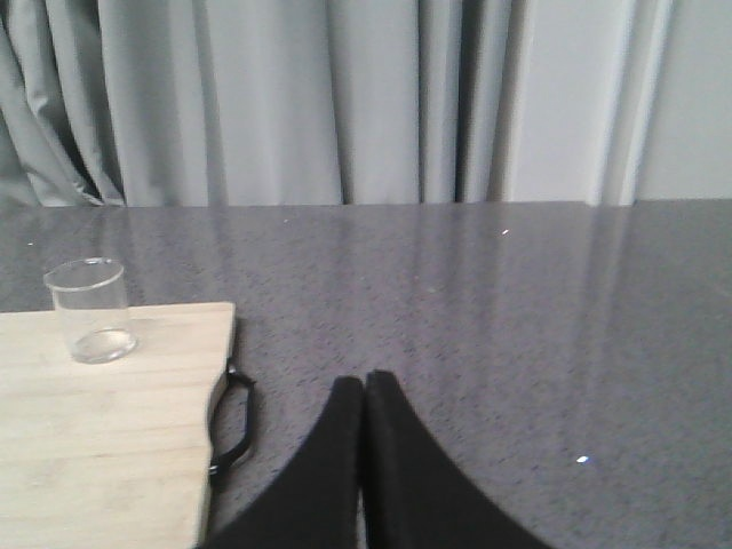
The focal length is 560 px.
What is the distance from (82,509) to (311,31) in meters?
0.59

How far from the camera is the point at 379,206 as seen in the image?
78.3 centimetres

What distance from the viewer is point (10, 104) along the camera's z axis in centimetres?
68.7

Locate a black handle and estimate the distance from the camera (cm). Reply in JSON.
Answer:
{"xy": [232, 421], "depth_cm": 36.3}

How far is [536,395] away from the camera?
0.40m

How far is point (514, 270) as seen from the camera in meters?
0.59

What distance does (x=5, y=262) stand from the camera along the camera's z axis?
0.59 metres

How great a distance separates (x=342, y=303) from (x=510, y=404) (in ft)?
0.62

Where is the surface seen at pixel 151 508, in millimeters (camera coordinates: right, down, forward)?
(-107, 121, 277)

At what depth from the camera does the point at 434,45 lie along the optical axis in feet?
2.36

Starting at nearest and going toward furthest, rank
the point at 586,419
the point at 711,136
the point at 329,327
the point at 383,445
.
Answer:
the point at 383,445 < the point at 586,419 < the point at 329,327 < the point at 711,136

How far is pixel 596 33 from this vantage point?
0.73m

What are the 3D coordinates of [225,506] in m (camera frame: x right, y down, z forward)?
(-0.077, 0.131, 0.303)

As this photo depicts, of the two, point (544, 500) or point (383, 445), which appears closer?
point (383, 445)

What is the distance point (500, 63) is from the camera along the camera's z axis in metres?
0.74

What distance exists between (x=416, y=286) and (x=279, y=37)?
368 mm

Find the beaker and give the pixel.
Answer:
(92, 309)

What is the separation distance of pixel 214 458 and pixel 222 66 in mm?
566

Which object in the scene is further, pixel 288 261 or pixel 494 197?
pixel 494 197
